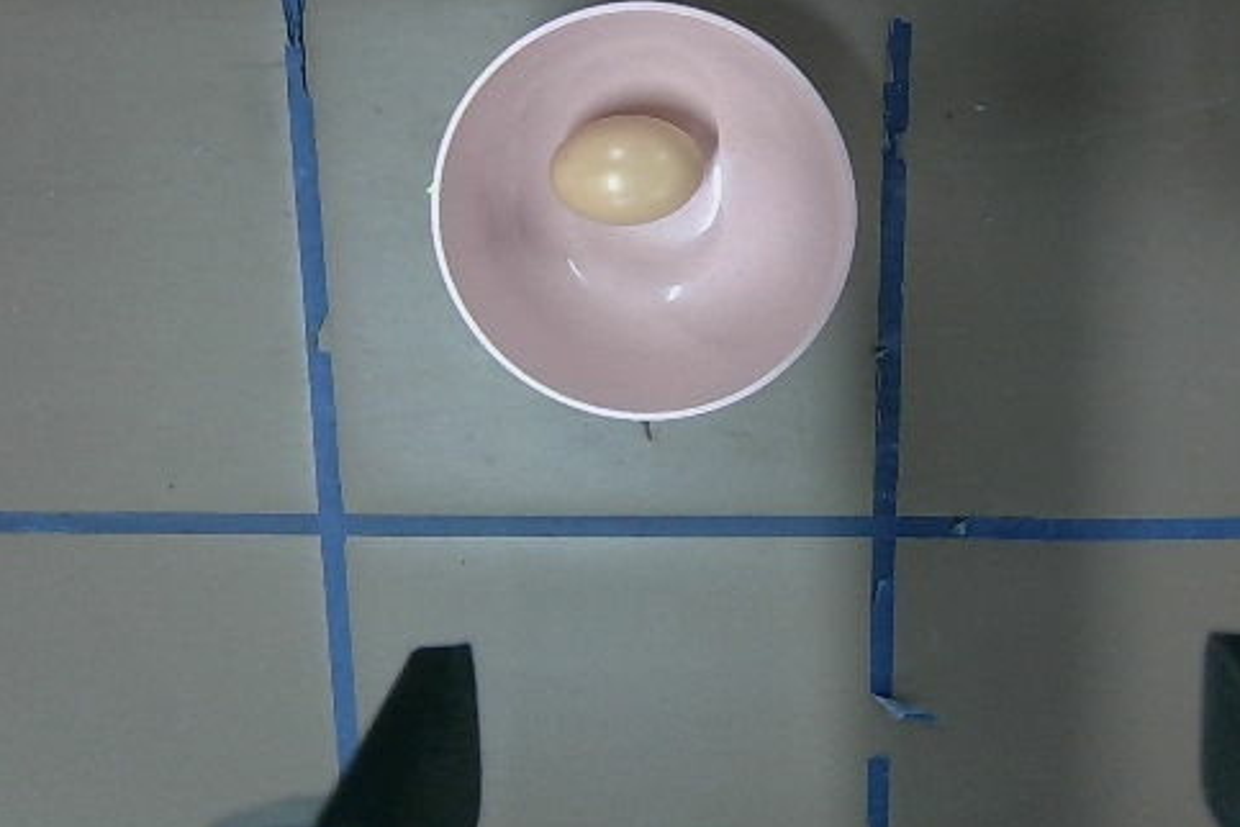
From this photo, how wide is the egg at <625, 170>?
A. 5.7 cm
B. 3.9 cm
A. 5.7 cm

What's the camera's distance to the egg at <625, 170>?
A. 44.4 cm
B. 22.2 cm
A. 44.4 cm

